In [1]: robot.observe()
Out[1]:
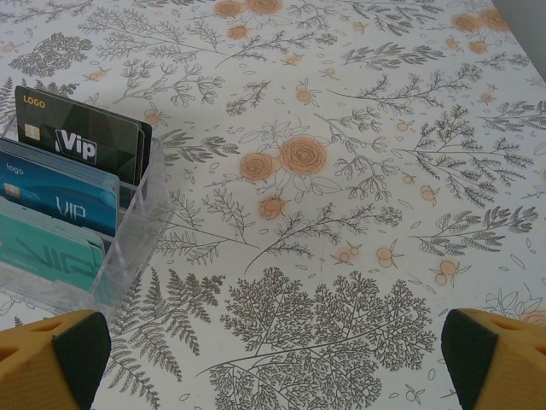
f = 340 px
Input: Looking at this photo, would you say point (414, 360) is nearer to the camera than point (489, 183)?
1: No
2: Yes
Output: 2
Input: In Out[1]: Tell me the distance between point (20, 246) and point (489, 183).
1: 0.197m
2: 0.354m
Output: 2
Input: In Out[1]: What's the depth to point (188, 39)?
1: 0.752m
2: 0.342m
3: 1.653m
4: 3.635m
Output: 2
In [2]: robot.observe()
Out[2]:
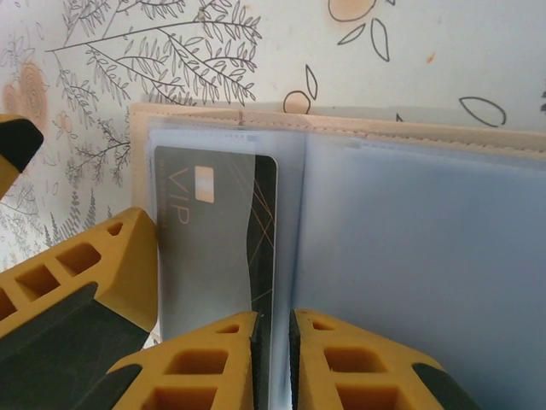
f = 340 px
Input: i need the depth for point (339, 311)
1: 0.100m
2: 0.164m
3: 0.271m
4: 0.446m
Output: 1
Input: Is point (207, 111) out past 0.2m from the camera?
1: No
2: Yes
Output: 1
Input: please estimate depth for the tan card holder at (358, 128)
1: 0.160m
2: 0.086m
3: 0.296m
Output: 2
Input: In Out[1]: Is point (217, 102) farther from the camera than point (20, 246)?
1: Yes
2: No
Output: 1
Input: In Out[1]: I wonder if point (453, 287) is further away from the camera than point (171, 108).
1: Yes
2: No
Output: 2
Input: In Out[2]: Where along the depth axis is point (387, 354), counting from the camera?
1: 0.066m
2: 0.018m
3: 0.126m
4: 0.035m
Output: 1
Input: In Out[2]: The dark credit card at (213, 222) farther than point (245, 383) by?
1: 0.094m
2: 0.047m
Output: 2
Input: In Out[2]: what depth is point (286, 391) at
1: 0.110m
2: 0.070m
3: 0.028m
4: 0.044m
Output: 1
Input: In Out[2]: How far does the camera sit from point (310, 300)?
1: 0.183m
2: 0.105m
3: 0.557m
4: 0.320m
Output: 2
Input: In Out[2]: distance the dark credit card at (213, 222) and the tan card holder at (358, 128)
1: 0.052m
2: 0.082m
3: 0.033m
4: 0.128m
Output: 1
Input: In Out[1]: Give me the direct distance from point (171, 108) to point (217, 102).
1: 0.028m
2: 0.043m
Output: 2
